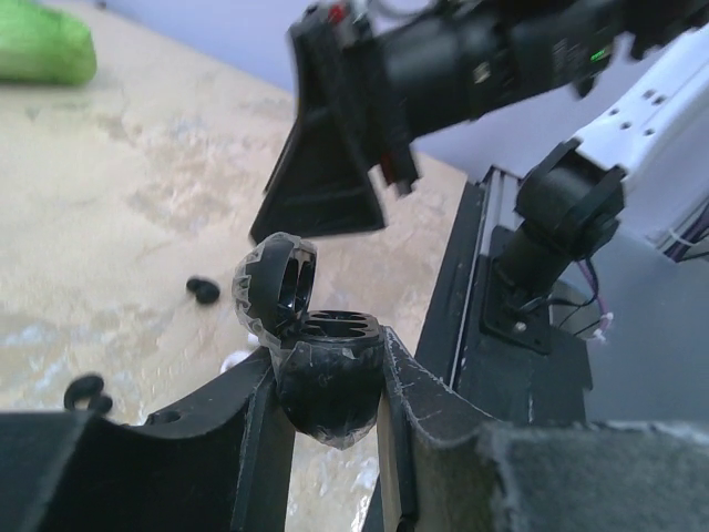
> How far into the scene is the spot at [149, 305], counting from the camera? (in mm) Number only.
315
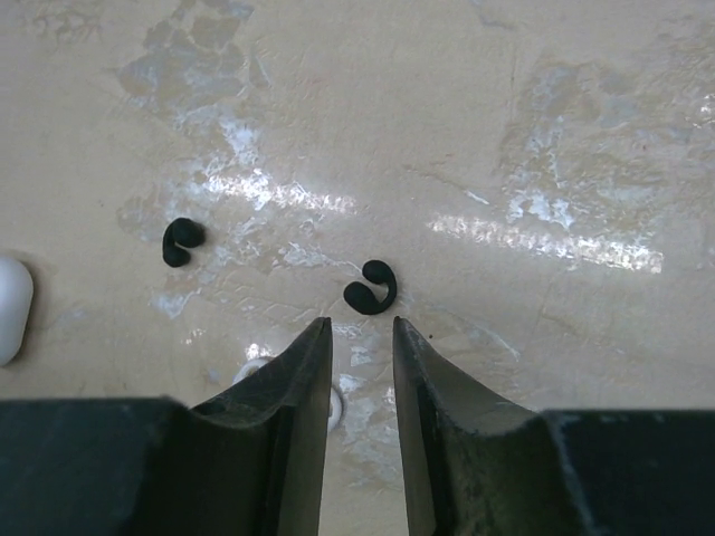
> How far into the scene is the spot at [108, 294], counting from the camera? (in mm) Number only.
256
